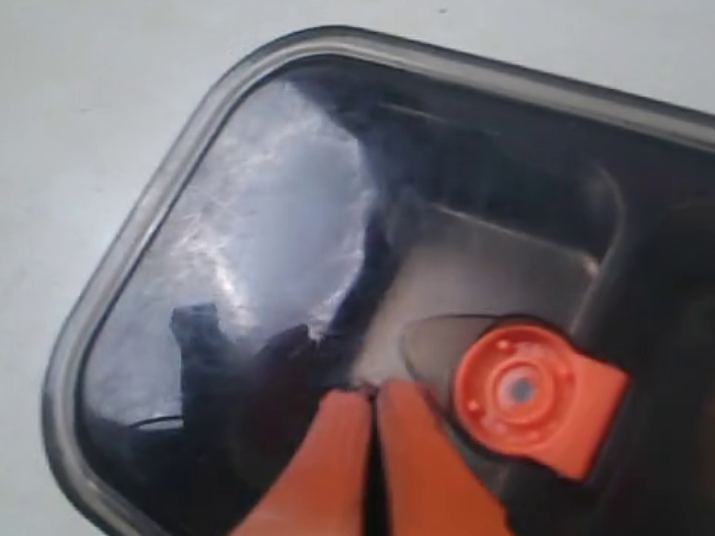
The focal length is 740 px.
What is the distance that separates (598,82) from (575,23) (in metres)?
0.033

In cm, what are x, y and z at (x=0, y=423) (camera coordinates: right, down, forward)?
(-15.3, 6.7, 33.0)

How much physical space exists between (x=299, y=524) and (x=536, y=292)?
18.4 centimetres

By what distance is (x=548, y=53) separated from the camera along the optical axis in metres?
0.298

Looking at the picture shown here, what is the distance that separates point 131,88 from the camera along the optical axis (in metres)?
0.400

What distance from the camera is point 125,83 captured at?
1.323 ft

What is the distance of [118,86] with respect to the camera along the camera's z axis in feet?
1.329

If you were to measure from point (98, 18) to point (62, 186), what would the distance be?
12.0cm

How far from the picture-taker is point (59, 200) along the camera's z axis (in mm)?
382

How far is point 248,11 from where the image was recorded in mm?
388

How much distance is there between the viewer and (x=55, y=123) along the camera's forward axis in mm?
414

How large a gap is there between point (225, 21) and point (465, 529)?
0.359 meters

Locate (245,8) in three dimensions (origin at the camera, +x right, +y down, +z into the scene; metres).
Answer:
(-0.059, -0.136, 0.389)

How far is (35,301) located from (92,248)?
0.036 metres

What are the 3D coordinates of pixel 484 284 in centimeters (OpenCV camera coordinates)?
(4.4, 0.6, 25.8)

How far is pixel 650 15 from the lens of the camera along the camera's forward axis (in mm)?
286

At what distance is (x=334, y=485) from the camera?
8.7cm
